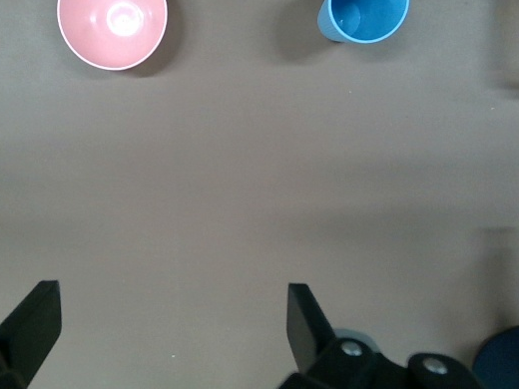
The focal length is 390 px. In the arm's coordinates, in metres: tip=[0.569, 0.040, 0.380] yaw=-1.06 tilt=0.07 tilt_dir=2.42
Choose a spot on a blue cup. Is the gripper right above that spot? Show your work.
Blue cup: at (365, 5)
Going straight down, the gripper lands at: (210, 156)
Error right in the image: about 0.194 m
Error up in the image: about 0.193 m
Image right, in the arm's axes = (cos(yaw), sin(yaw)) = (cos(-1.06), sin(-1.06)) = (0.489, -0.872)
Image up, in the arm's axes = (-sin(yaw), cos(yaw)) = (0.872, 0.489)
Move = error right * image right + error up * image up = 0.194 * (0.489, -0.872) + 0.193 * (0.872, 0.489) = (0.263, -0.075) m
Goal = tip + move = (0.569, 0.040) + (0.263, -0.075) = (0.832, -0.035) m
Length of the move = sqrt(0.263^2 + (-0.075)^2) = 0.273 m
Lined up (within 0.02 m)? 0.273 >= 0.02, so no
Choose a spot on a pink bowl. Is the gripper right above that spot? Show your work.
Pink bowl: at (113, 5)
Going straight down, the gripper lands at: (210, 156)
Error right in the image: about -0.127 m
Error up in the image: about 0.203 m
Image right, in the arm's axes = (cos(yaw), sin(yaw)) = (cos(-1.06), sin(-1.06)) = (0.489, -0.872)
Image up, in the arm's axes = (-sin(yaw), cos(yaw)) = (0.872, 0.489)
Move = error right * image right + error up * image up = -0.127 * (0.489, -0.872) + 0.203 * (0.872, 0.489) = (0.115, 0.210) m
Goal = tip + move = (0.569, 0.040) + (0.115, 0.210) = (0.684, 0.250) m
Length of the move = sqrt(0.115^2 + 0.210^2) = 0.239 m
Lined up (within 0.02 m)? 0.239 >= 0.02, so no
